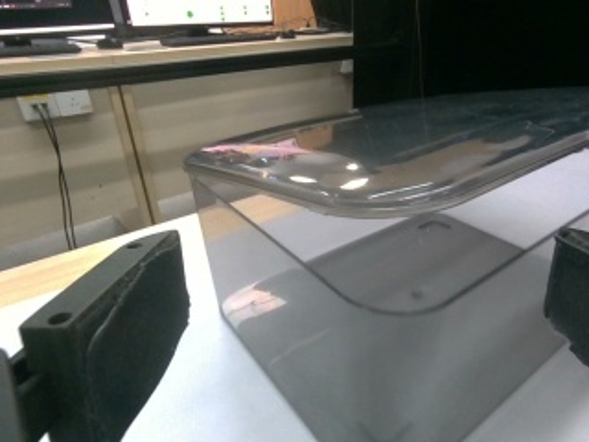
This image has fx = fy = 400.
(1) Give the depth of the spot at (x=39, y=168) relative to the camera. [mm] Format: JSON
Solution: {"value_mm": 1214}
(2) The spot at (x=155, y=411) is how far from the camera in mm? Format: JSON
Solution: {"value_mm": 203}
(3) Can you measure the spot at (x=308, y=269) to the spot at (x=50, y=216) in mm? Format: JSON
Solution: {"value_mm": 1368}
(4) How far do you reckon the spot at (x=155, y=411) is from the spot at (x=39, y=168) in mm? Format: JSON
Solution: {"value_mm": 1236}
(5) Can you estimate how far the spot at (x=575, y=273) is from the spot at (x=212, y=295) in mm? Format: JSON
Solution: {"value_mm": 234}
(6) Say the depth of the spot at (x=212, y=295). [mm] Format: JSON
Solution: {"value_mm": 280}
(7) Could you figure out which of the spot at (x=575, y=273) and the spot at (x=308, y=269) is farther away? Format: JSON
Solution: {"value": "spot at (x=308, y=269)"}
